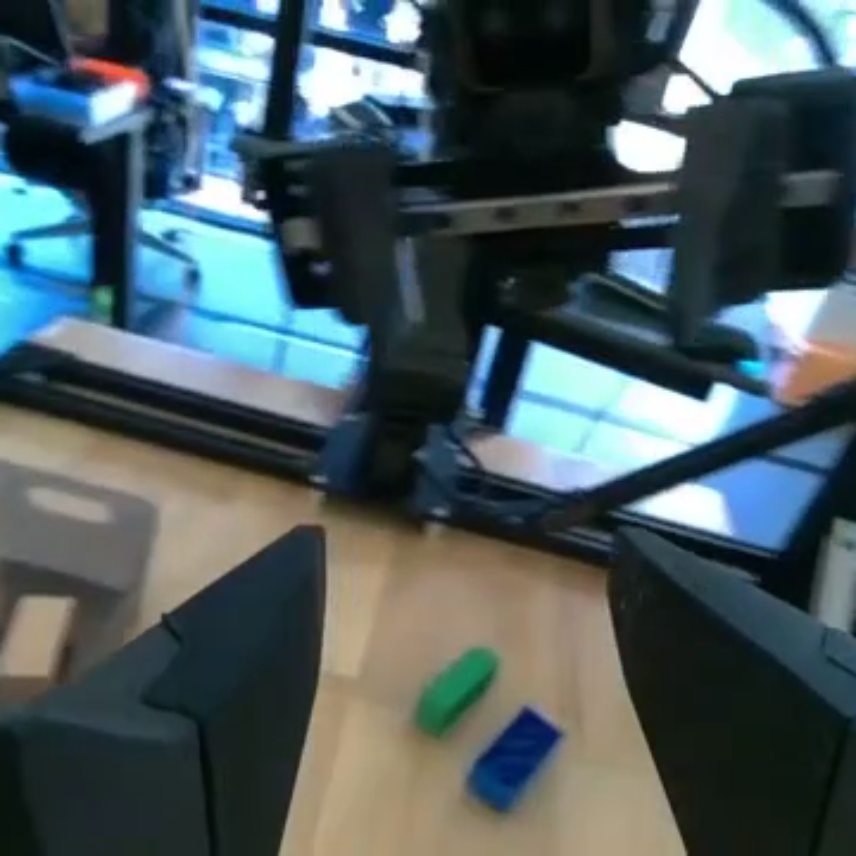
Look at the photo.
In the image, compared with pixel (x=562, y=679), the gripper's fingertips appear higher.
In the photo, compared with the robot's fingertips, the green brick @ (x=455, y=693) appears lower.
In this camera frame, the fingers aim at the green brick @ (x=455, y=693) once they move down.
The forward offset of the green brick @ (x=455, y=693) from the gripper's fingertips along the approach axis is 33.2 centimetres.
